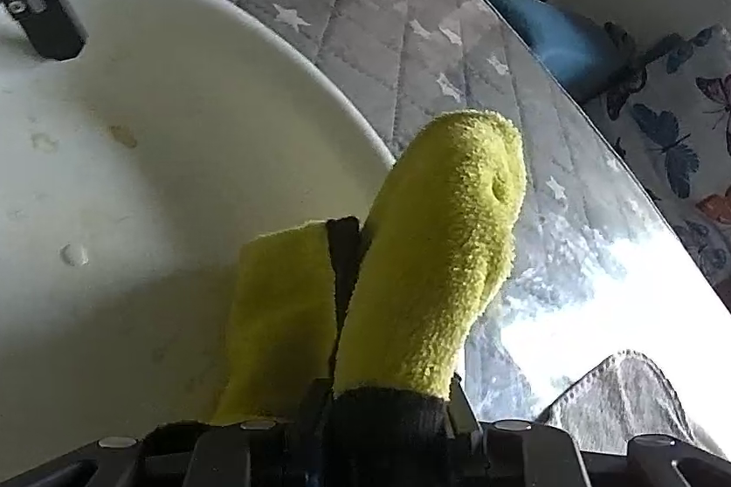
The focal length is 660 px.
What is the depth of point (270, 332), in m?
0.156
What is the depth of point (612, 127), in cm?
163.2
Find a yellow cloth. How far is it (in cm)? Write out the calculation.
Position in the image: (440, 222)
Opposite edges: (367, 243), (508, 274)
Apparent span = √((508 - 367)² + (274 - 243)²) = 144 px
Physical span ≈ 2.9 cm
Depth = focal length · physical span / apparent span = 660 · 2.9 / 144 = 13.3 cm
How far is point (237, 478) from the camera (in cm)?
7.7
